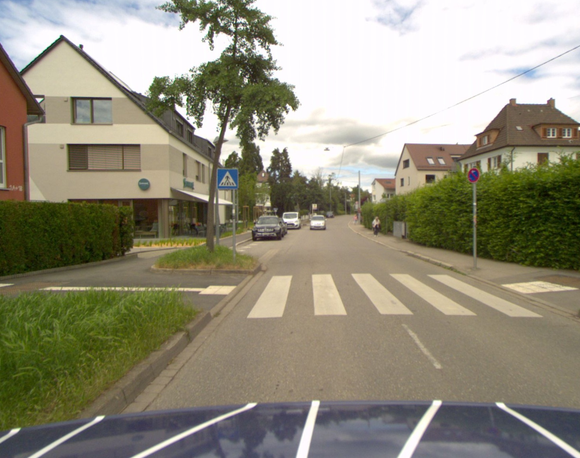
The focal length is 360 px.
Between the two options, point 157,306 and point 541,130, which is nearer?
point 157,306

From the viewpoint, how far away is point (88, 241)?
36.2ft

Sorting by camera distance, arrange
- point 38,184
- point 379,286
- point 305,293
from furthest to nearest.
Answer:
point 38,184
point 379,286
point 305,293

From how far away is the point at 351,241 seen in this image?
2278cm

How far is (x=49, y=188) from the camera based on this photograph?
23.9 m

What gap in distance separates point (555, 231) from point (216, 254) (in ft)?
31.2

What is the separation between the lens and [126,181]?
23.8 meters

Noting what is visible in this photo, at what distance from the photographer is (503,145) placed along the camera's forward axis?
1256 inches

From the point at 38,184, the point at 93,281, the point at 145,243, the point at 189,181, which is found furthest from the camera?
the point at 189,181

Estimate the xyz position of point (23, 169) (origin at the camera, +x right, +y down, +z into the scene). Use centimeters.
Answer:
(-1002, -229, 1445)

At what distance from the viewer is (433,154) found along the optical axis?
180ft

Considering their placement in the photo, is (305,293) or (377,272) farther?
(377,272)

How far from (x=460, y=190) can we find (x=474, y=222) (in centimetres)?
139

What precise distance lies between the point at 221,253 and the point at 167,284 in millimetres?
2676

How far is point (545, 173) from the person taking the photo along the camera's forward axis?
10006mm

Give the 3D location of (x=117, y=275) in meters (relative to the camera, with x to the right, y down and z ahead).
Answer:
(-4.67, 1.28, 10.29)

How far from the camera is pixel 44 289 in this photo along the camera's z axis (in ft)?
28.0

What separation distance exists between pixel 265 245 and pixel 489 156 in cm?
2747

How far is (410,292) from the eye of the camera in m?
7.61

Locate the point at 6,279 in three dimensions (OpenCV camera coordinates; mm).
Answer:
(-6586, 1175, 8997)

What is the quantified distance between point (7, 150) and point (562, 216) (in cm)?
1801

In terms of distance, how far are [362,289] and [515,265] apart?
542 cm

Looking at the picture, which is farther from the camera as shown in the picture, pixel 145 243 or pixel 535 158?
pixel 535 158
